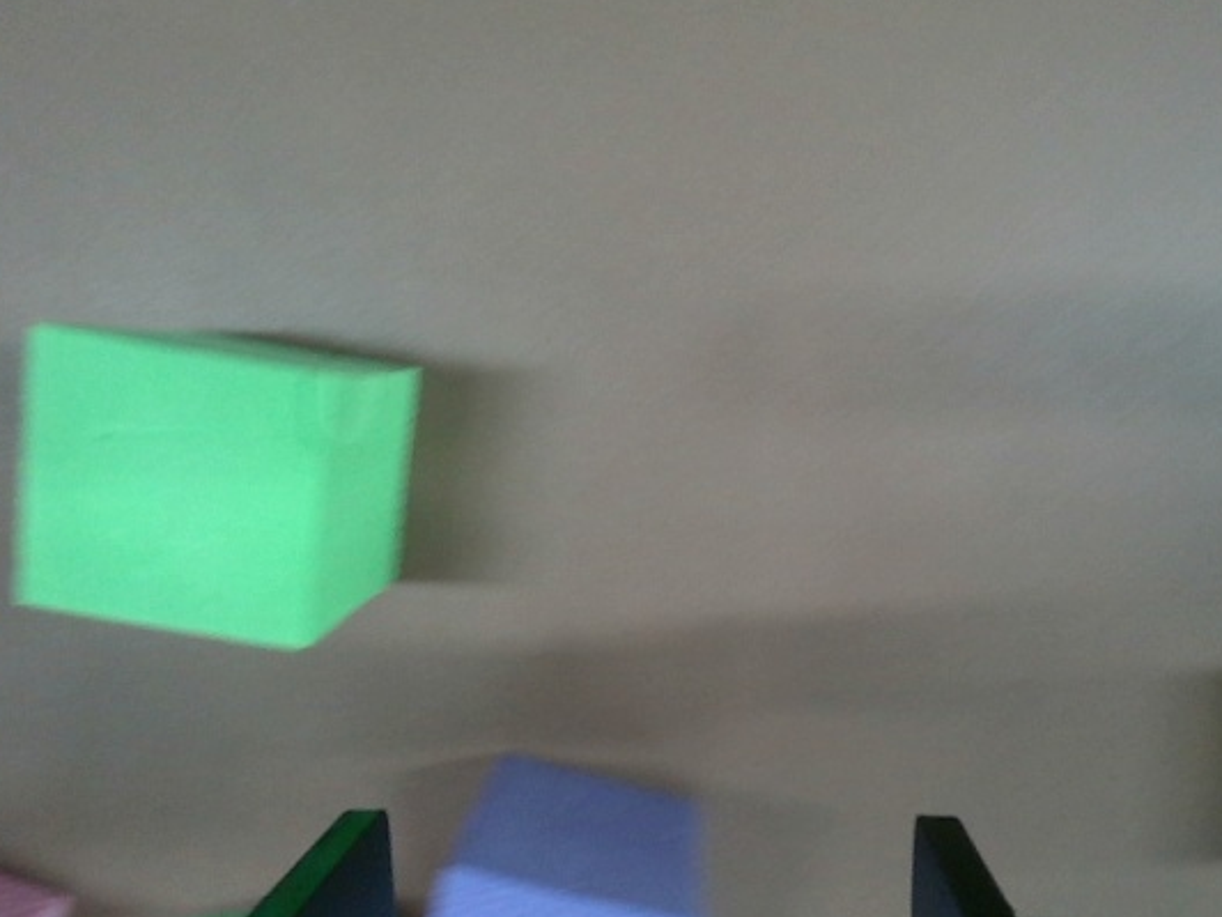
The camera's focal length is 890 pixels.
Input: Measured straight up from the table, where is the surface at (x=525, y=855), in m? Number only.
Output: 0.047
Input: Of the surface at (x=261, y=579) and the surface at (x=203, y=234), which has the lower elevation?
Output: surface at (x=203, y=234)
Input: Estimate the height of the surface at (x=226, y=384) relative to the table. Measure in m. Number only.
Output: 0.059
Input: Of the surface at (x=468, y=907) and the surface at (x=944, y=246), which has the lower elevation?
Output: surface at (x=944, y=246)
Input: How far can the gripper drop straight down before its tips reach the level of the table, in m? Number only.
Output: 0.093
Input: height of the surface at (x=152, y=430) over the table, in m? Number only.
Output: 0.059
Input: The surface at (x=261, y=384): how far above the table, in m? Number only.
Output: 0.059
